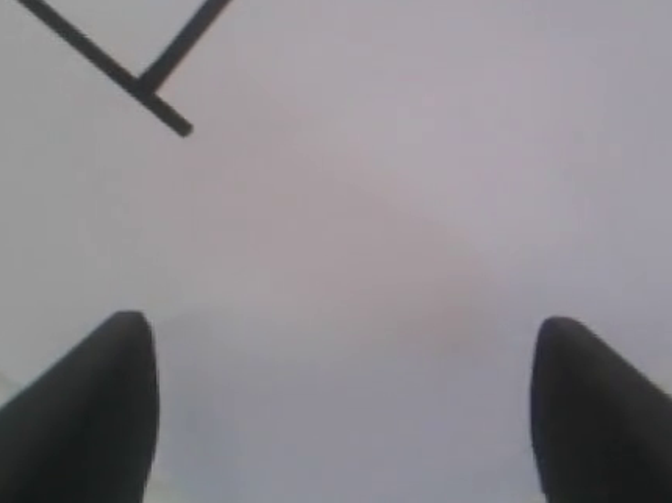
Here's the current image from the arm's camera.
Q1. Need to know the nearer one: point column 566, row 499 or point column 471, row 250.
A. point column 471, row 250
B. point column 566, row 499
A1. B. point column 566, row 499

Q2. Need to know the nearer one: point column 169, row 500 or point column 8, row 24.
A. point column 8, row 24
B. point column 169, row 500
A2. A. point column 8, row 24

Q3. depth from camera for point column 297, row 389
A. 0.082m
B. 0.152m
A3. B. 0.152m

